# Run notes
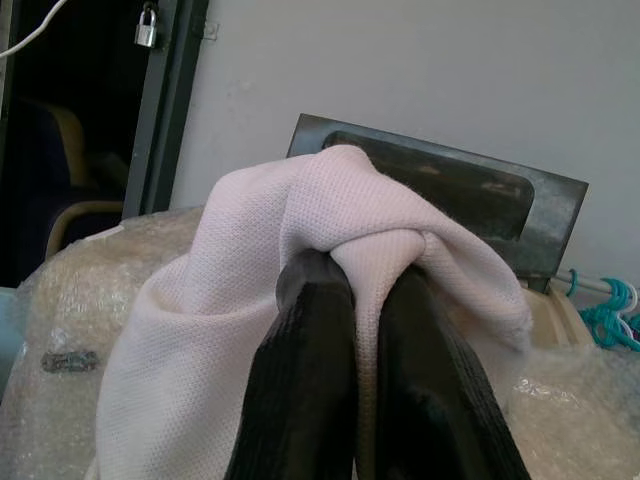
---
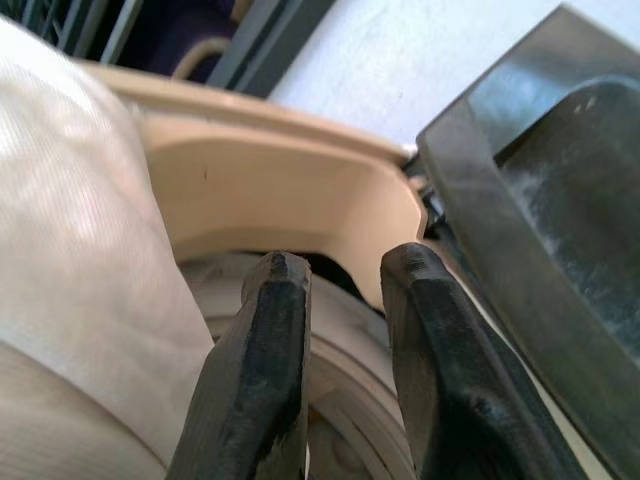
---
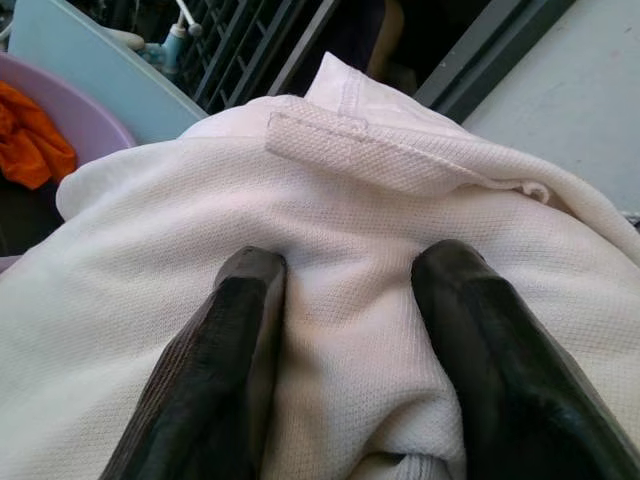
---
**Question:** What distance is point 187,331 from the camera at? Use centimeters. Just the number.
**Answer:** 6.6

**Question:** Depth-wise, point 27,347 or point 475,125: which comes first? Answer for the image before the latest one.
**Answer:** point 27,347

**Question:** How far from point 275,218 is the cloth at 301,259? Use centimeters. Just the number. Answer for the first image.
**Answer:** 2.0

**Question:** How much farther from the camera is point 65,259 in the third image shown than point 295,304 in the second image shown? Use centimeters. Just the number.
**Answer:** 4.5

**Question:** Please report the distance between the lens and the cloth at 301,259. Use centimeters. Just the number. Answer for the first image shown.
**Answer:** 8.5

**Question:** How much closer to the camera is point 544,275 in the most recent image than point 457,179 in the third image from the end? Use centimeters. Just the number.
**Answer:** 50.1

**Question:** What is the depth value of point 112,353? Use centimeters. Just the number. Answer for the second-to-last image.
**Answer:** 8.3

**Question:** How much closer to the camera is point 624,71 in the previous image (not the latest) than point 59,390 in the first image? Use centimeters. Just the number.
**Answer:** 7.0

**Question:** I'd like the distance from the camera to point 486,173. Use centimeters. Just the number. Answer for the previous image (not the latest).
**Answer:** 30.4

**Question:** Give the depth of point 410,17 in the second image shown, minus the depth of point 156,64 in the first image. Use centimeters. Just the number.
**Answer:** -33.9

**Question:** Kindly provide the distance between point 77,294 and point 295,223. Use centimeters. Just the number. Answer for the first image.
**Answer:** 30.4

